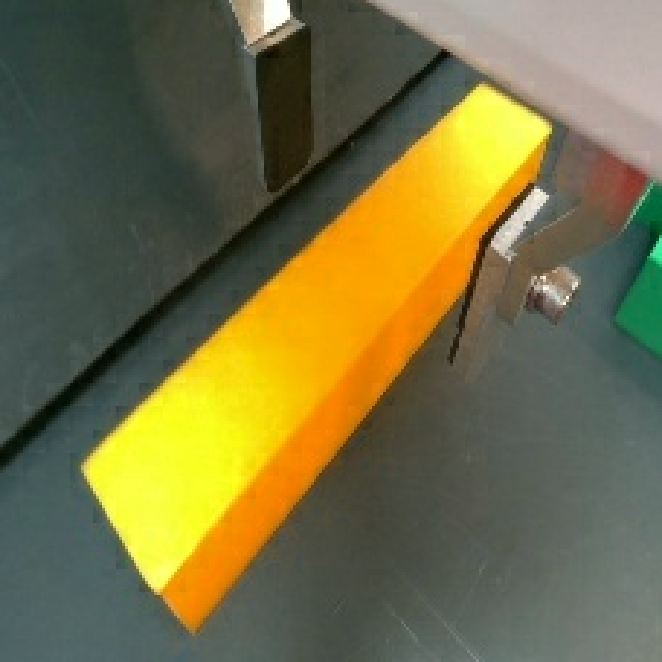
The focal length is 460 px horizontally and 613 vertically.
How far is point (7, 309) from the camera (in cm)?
15.5
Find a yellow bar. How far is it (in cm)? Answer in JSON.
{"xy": [198, 477], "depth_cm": 12.2}
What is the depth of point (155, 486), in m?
0.120
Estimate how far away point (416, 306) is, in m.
0.161
